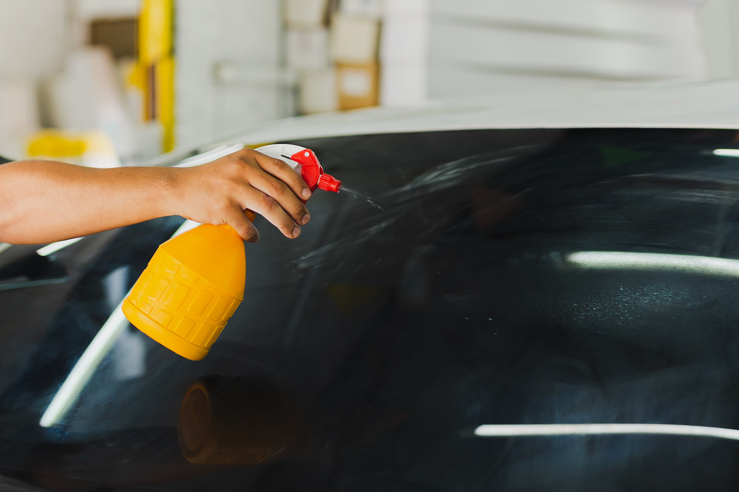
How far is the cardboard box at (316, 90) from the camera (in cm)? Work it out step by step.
Endpoints: (318, 68), (318, 112)
Real size ~ 19.7 cm
Size in pixels = 112 - 68 = 44 px
Focal length ~ 730 px
Distance from the camera = focal length * real size / size in pixels = 730 * 19.7 / 44 = 326.8 cm
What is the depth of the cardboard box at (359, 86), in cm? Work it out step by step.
Endpoints: (357, 65), (357, 108)
Real size ~ 18.6 cm
Size in pixels = 108 - 65 = 43 px
Distance from the camera = focal length * real size / size in pixels = 730 * 18.6 / 43 = 315.8 cm
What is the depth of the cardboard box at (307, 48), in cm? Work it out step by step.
Endpoints: (307, 28), (307, 70)
Real size ~ 18.7 cm
Size in pixels = 70 - 28 = 42 px
Distance from the camera = focal length * real size / size in pixels = 730 * 18.7 / 42 = 325.0 cm
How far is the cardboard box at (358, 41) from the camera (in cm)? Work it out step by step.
Endpoints: (354, 16), (354, 63)
Real size ~ 19.9 cm
Size in pixels = 63 - 16 = 47 px
Distance from the camera = focal length * real size / size in pixels = 730 * 19.9 / 47 = 309.1 cm
